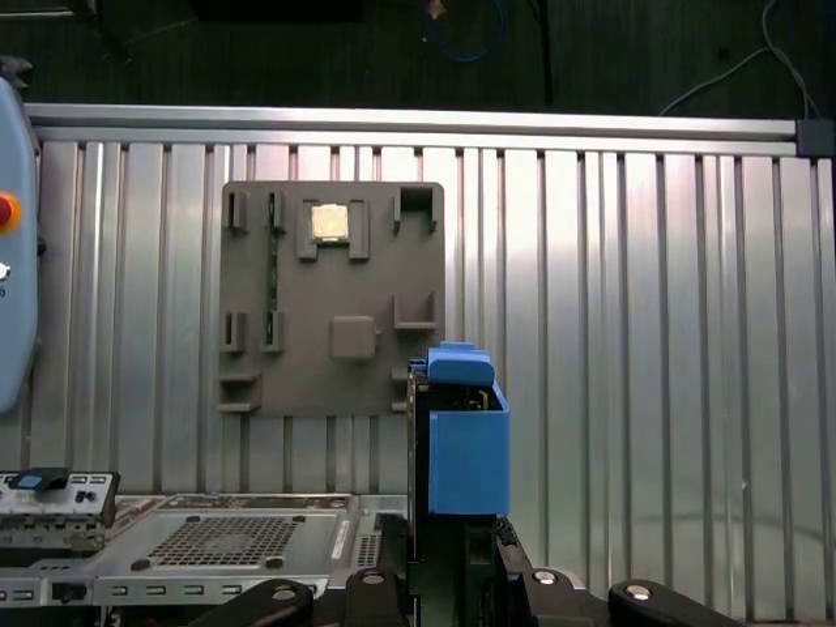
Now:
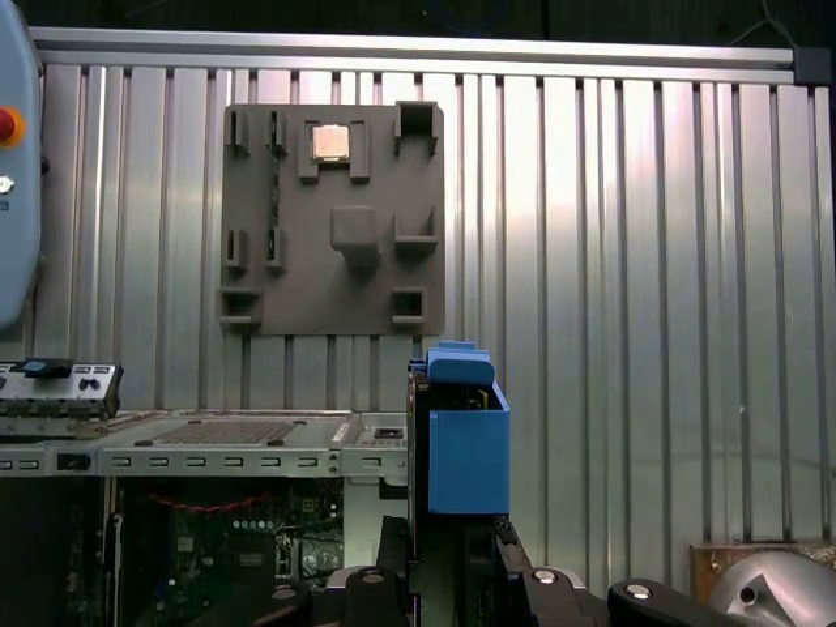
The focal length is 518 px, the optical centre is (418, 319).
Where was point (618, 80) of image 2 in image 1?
[620, 153]
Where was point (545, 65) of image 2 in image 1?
[546, 139]
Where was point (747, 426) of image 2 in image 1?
[749, 504]
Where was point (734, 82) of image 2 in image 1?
[737, 155]
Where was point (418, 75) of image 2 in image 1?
[418, 148]
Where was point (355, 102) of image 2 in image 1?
[354, 177]
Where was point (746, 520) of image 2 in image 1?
[749, 602]
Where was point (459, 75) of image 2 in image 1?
[459, 148]
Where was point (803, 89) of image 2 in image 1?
[806, 160]
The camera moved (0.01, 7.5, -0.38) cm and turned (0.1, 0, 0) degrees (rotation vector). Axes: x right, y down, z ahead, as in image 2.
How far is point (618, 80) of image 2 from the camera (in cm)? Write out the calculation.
Match in image 1: (620, 153)
Lens distortion: small
With the camera's turn undone = (620, 153) rotated by (-0.1, 0, 0) degrees = (620, 154)
Disparity in y = 154 - 80 = 74 px
Pixels from centre = 154 - 319 = -165 px
Depth = (focal length * move down - pixels from centre * move ahead) / disparity = (518 * 7.5 - (-165) * (-0.38)) / 74 = (3885 - 62.7) / 74 = 3822.3 / 74 = 51.7 cm
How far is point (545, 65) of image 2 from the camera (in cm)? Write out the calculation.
Match in image 1: (546, 139)
Lens distortion: small
With the camera's turn undone = (546, 139) rotated by (-0.1, 0, 0) degrees = (546, 140)
Disparity in y = 140 - 65 = 75 px
Pixels from centre = 140 - 319 = -179 px
Depth = (focal length * move down - pixels from centre * move ahead) / disparity = (518 * 7.5 - (-179) * (-0.38)) / 75 = (3885 - 68.02) / 75 = 3816.98 / 75 = 50.9 cm
